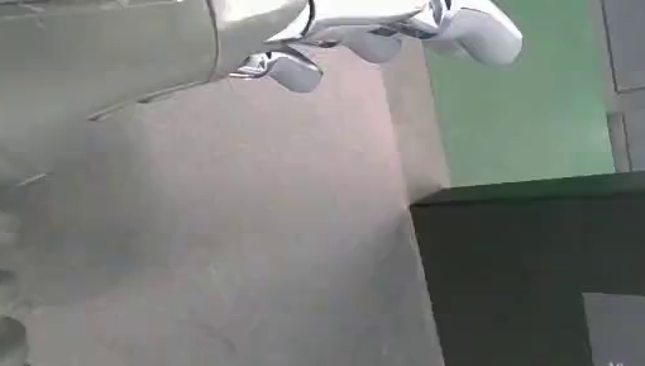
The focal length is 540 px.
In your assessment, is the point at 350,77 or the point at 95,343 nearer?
the point at 95,343

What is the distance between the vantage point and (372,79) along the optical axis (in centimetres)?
27.7

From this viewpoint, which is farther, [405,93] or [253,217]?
[405,93]

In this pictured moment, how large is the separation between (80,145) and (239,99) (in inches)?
2.50

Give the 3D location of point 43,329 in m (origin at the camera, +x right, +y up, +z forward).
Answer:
(-0.081, -0.043, 0.168)

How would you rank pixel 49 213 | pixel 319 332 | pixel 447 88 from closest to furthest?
1. pixel 49 213
2. pixel 319 332
3. pixel 447 88

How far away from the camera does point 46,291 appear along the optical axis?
0.170 m

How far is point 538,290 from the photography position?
24.0cm

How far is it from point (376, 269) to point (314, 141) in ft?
0.235

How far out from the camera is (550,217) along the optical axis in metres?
0.229

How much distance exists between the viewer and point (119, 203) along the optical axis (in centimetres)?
18.6

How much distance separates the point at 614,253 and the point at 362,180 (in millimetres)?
119

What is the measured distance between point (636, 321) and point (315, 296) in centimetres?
13.7

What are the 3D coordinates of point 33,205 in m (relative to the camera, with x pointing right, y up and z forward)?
(-0.084, -0.007, 0.169)

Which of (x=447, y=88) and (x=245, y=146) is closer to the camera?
(x=245, y=146)

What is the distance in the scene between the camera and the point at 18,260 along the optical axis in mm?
165

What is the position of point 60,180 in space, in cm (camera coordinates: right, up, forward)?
(-7.9, 0.1, 17.5)

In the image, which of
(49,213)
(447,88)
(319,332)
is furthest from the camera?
(447,88)

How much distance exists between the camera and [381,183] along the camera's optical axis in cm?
27.7

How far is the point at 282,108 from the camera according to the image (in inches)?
9.29

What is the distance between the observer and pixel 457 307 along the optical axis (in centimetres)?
27.9

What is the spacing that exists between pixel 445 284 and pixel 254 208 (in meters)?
0.118

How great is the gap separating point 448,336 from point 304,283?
0.328 ft
